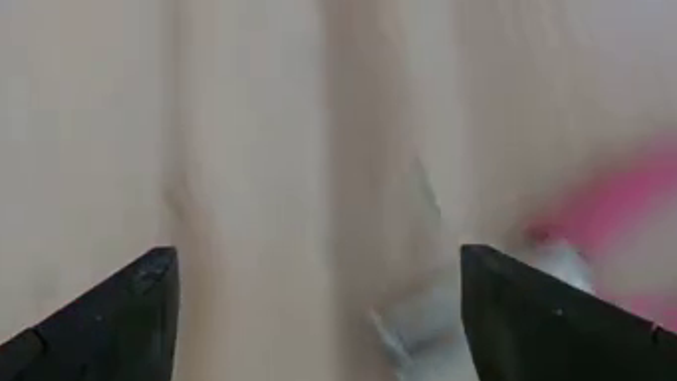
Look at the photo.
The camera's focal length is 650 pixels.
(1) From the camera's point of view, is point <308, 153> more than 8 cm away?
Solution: yes
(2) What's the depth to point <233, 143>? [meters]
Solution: 0.196 m
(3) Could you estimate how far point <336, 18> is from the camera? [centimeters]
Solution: 21.3 cm
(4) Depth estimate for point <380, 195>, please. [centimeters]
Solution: 20.7 cm
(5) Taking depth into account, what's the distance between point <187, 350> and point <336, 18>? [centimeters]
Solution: 11.6 cm
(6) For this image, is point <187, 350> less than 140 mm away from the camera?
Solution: no
